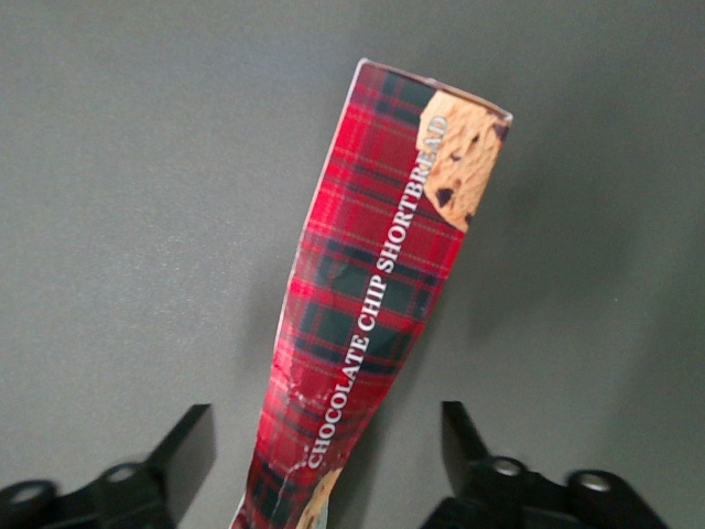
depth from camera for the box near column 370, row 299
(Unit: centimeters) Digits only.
12.5
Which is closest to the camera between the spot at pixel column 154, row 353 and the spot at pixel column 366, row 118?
spot at pixel column 366, row 118
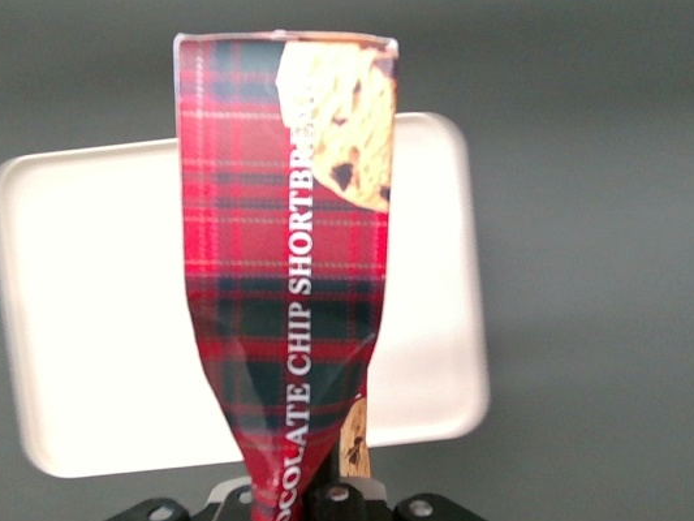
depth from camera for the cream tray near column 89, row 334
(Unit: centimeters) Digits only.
42.1
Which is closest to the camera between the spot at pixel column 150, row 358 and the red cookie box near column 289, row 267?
red cookie box near column 289, row 267
